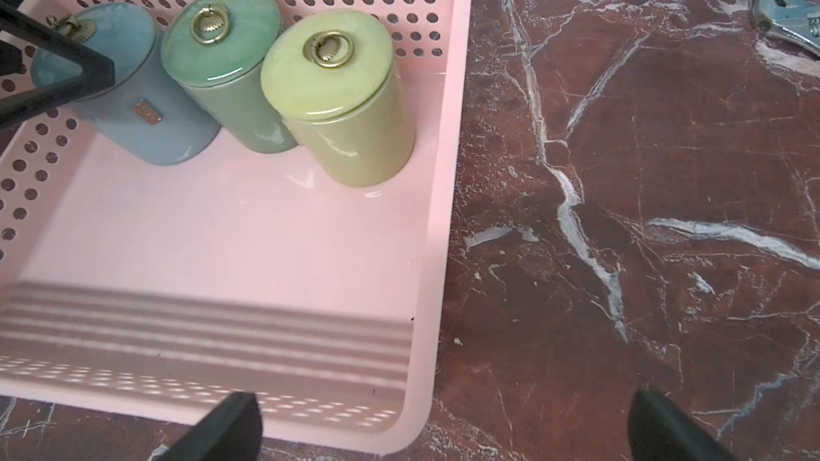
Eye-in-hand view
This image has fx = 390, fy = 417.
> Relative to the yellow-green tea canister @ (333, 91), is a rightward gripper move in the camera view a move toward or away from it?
away from
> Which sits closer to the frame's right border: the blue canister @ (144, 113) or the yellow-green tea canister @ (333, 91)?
the yellow-green tea canister
